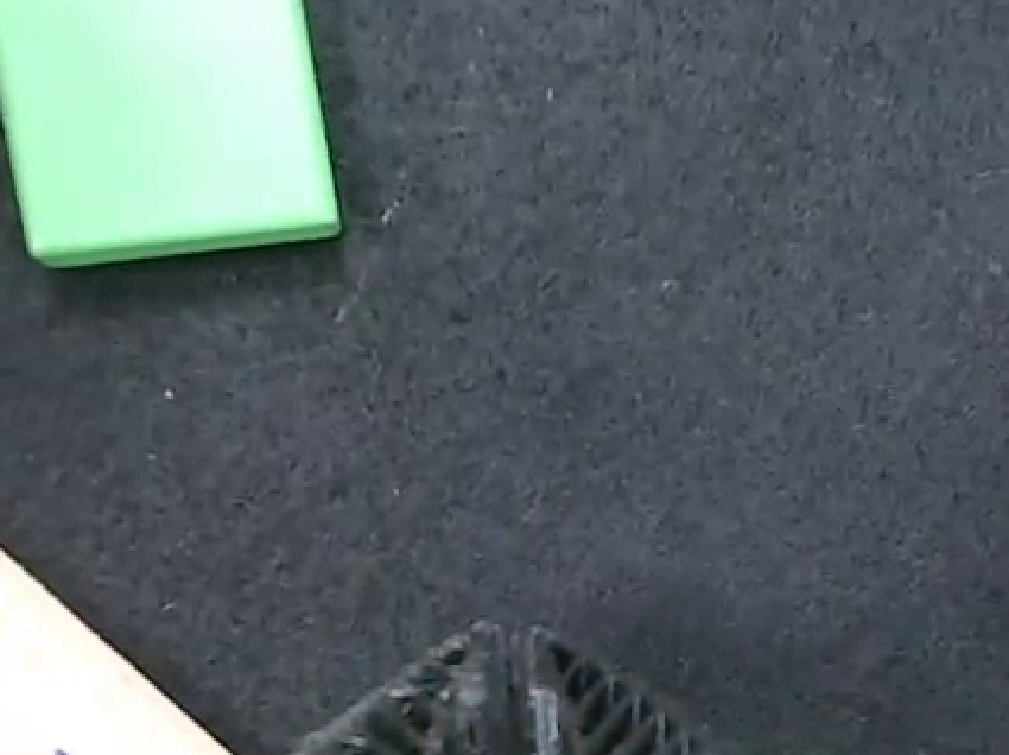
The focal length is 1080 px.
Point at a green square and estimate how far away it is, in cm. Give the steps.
Position in the image: (157, 108)
Edges: (1, 119), (317, 84)
Size in the image = √((317 − 1)² + (119 − 84)²) = 318 px
Actual size ≈ 3.6 cm
Depth = focal length × actual size / size in the image = 1080 × 3.6 / 318 = 12.2 cm
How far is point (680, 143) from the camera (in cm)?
15.2
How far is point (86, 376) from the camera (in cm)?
13.6
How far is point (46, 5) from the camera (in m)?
0.124
